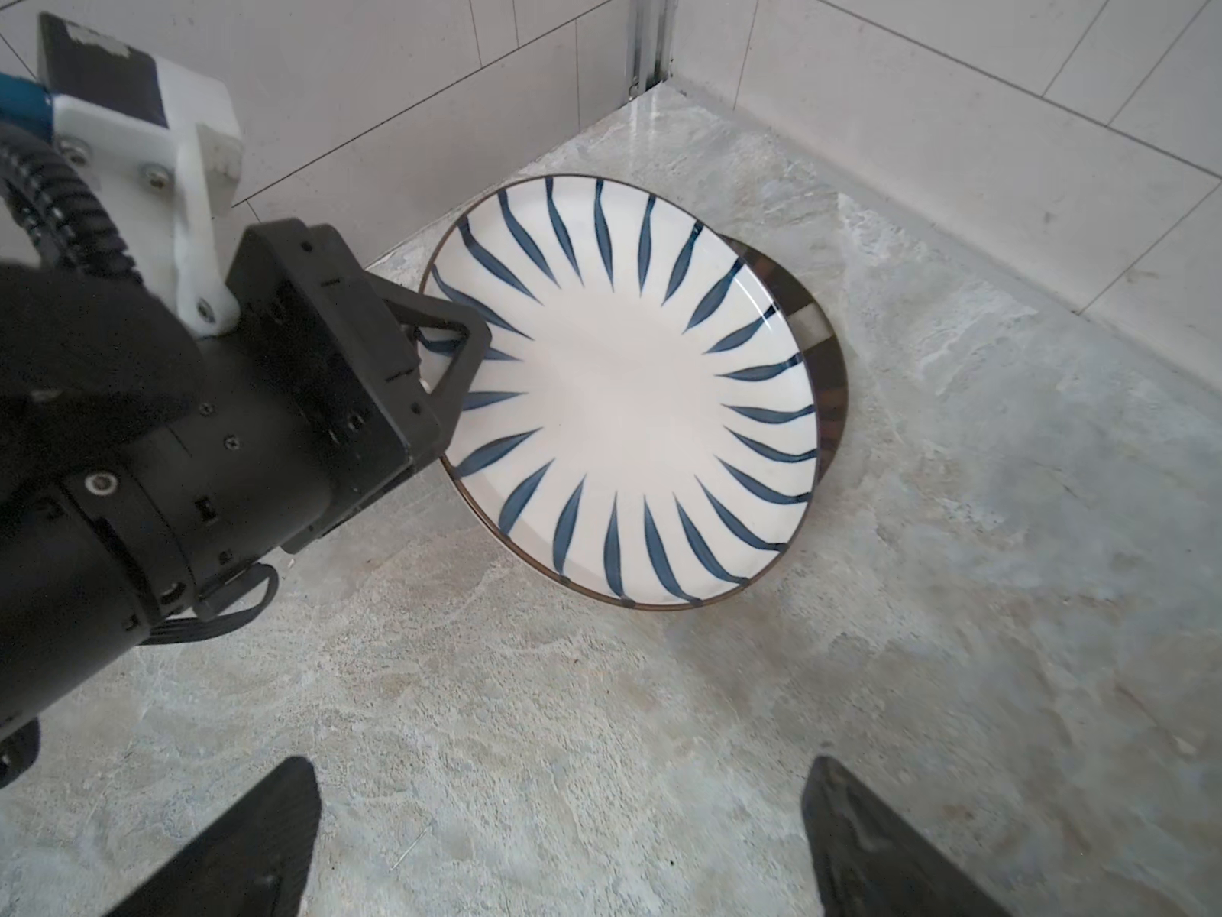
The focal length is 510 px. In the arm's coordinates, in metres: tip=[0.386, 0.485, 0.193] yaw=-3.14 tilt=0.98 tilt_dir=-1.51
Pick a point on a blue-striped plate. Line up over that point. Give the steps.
Blue-striped plate: pixel (631, 453)
Where the gripper would land: (570, 796)
Offset right in the image: about 0.035 m
Offset up in the image: about 0.135 m
Image right, in the arm's axes = (cos(yaw), sin(yaw)) = (cos(-3.14), sin(-3.14)) = (-1.000, -0.002)
Image up, in the arm's axes = (-sin(yaw), cos(yaw)) = (0.002, -1.000)
Move = offset right * image right + offset up * image up = 0.035 * (-1.000, -0.002) + 0.135 * (0.002, -1.000) = (-0.035, -0.135) m
Goal = tip + move = (0.386, 0.485) + (-0.035, -0.135) = (0.351, 0.350) m
Distance to move = sqrt((-0.035)^2 + (-0.135)^2) = 0.139 m
Lined up before moving (within 0.02 m)? 0.139 >= 0.02, so no
